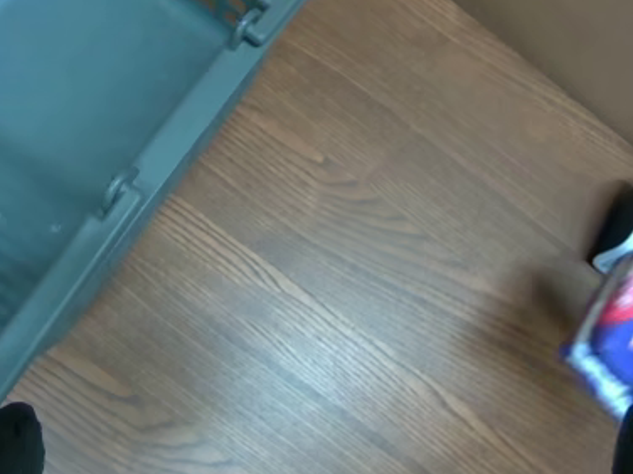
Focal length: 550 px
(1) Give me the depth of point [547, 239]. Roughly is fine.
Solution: 598 millimetres
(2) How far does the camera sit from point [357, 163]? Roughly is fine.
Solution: 563 millimetres
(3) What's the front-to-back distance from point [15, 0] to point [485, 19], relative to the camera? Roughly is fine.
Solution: 133 millimetres
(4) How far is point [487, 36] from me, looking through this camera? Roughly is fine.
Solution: 633 millimetres
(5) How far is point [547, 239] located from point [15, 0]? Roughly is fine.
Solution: 582 millimetres
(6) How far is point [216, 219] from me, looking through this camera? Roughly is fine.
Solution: 517 millimetres
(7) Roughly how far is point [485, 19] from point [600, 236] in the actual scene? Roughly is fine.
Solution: 282 millimetres
